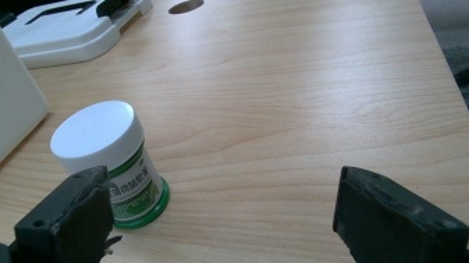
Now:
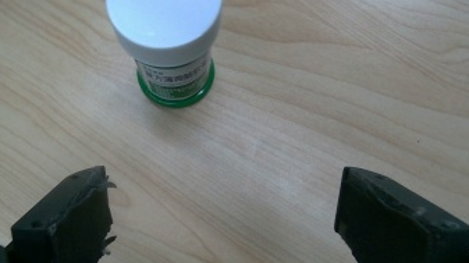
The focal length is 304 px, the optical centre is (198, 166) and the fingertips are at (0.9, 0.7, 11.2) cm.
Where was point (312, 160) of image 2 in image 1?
[283, 226]
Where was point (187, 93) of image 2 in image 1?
[143, 207]
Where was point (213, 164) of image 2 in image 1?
out of view
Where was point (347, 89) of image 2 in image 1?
[289, 160]
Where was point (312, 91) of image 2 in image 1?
[259, 172]
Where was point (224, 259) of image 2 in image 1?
out of view
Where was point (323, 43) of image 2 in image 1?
[255, 139]
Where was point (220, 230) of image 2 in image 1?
out of view
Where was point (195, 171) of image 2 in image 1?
out of view
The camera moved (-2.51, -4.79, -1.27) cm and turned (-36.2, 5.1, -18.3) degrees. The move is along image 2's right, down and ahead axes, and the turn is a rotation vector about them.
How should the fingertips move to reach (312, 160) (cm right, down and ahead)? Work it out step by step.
Same point in image 1: (283, 226)
Lens distortion: small
Corrected for the turn = (283, 226) rotated by (36.2, -5.1, 18.3) degrees = (266, 50)
Shift in y = 50 − 160 = -110 px
Pixels from centre = 50 − 166 = -116 px
Depth = (focal length × move down − pixels from centre × move ahead) ÷ shift = (304 × (-4.79) − (-116) × (-1.27)) ÷ (-110) = (-1456.16 − 147.32) ÷ (-110) = -1603.48 ÷ (-110) = 14.6 cm
Right of the camera = (x − centre x) × depth ÷ focal length = (312 − 198) × 14.6 ÷ 304 = 5.5 cm
Down from the camera = (y − centre y) × depth ÷ focal length = (160 − 166) × 14.6 ÷ 304 = -0.3 cm
Offset = (right, down, depth) − fingertips = (5.5, -0.3, 14.6) − (0.9, 0.7, 11.2) = (4.6, -1.0, 3.4) cm
Between the fingers? no
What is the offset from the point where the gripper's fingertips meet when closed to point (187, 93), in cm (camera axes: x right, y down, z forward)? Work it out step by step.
Same point in image 1: (143, 207)
Lens distortion: small
Corrected for the turn = (143, 207) rotated by (36.2, -5.1, 18.3) degrees = (127, -27)
Shift in y = -27 − 93 = -120 px
Pixels from centre = -27 − 166 = -193 px
Depth = (focal length × move down − pixels from centre × move ahead) ÷ shift = (304 × (-4.79) − (-193) × (-1.27)) ÷ (-120) = (-1456.16 − 245.11) ÷ (-120) = -1701.27 ÷ (-120) = 14.2 cm
Right of the camera = (x − centre x) × depth ÷ focal length = (187 − 198) × 14.2 ÷ 304 = -0.5 cm
Down from the camera = (y − centre y) × depth ÷ focal length = (93 − 166) × 14.2 ÷ 304 = -3.4 cm
Offset = (right, down, depth) − fingertips = (-0.5, -3.4, 14.2) − (0.9, 0.7, 11.2) = (-1.4, -4.1, 3.0) cm
Between the fingers? no
